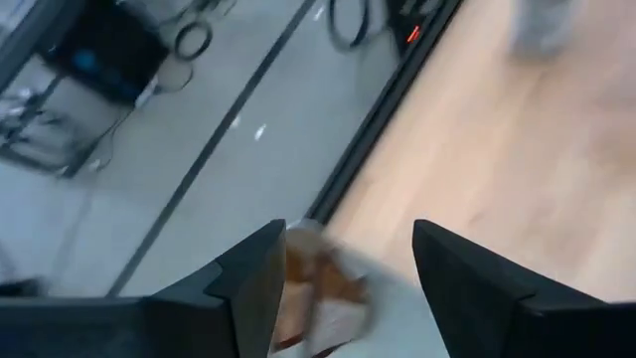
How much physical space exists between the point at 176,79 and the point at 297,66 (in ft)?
2.723

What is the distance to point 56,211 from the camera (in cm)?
193.5

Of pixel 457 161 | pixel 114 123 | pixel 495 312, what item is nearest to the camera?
pixel 495 312

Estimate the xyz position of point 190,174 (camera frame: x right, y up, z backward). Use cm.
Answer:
(-65.8, 4.0, -162.2)

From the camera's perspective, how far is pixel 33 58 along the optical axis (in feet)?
5.828

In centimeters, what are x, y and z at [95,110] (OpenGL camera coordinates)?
(-150.2, 47.8, -213.0)

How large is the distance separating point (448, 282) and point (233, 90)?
70.28 inches

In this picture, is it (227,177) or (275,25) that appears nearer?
(227,177)

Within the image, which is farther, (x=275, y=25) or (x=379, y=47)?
(x=275, y=25)

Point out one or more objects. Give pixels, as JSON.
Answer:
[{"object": "sachet", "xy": [320, 297]}]

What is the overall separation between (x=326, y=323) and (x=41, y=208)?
8.167 ft

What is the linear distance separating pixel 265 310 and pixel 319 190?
0.258m

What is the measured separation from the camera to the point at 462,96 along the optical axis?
0.335 metres

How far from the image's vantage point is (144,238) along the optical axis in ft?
5.213

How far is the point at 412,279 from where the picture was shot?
0.957 ft

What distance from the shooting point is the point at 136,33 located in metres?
1.878

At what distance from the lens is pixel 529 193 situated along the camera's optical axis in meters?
0.281

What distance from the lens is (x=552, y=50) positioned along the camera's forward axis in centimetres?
31.3
